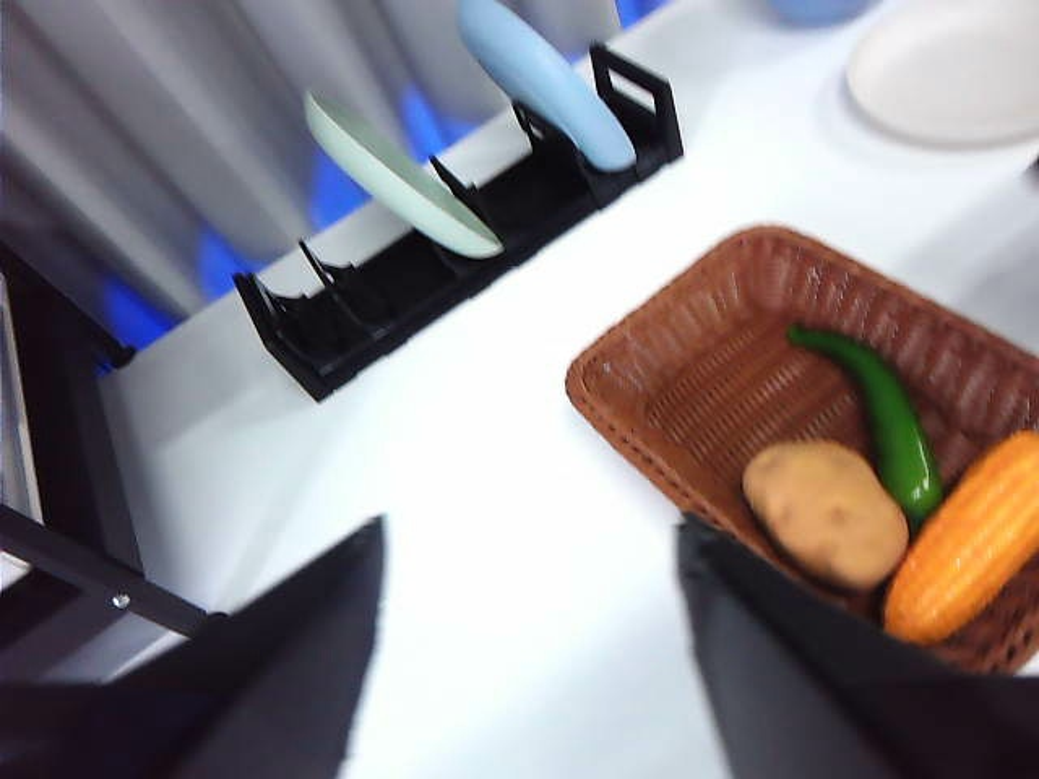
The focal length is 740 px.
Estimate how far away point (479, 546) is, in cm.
52.2
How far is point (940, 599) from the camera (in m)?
0.339
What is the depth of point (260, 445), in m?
0.649
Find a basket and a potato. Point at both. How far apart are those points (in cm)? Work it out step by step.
Basket: at (715, 325), depth ≈ 54.0 cm
Potato: at (827, 513), depth ≈ 38.2 cm
Offset in the image plane ≈ 11.3 cm
Depth offset = 54.0 − 38.2 = 15.8 cm
Distance = √(offset in the image plane² + depth offset²) = √(11.3² + 15.8²) = 19.4 cm
